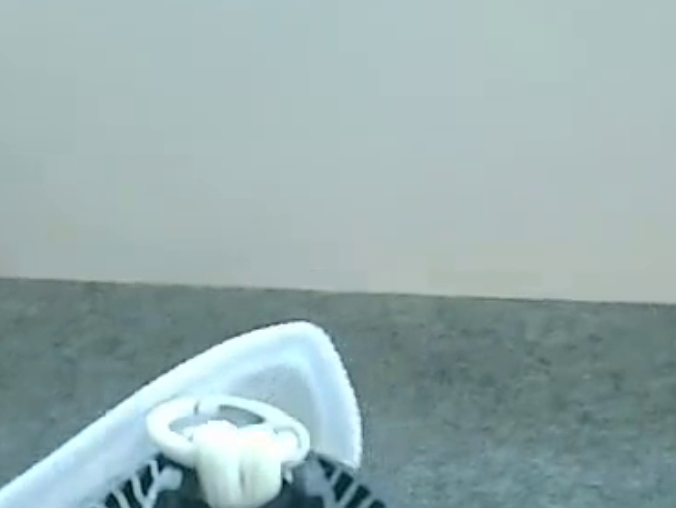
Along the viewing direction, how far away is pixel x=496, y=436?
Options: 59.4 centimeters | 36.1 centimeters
36.1 centimeters

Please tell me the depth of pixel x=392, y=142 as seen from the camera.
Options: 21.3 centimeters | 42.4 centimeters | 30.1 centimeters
42.4 centimeters

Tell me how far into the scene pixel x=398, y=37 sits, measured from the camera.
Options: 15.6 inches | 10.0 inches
15.6 inches

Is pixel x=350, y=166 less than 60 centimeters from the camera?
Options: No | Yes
Yes

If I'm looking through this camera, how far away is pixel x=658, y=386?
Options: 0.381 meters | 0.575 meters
0.381 meters

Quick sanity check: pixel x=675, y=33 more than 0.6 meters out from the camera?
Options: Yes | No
No

